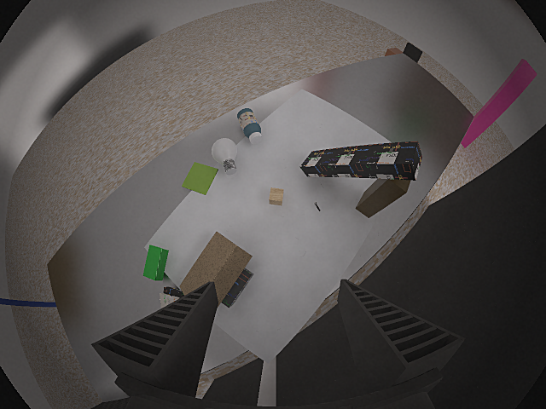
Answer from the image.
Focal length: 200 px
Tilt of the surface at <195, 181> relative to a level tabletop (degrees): 0 degrees
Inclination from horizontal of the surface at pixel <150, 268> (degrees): 0 degrees
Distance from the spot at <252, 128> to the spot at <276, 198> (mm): 182 mm
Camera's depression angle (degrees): 71 degrees
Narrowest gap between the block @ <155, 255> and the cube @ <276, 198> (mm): 245 mm
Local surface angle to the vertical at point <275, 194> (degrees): 90 degrees
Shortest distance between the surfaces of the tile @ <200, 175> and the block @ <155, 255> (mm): 147 mm
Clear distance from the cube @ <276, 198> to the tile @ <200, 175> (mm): 137 mm
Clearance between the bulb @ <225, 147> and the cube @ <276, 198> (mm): 84 mm
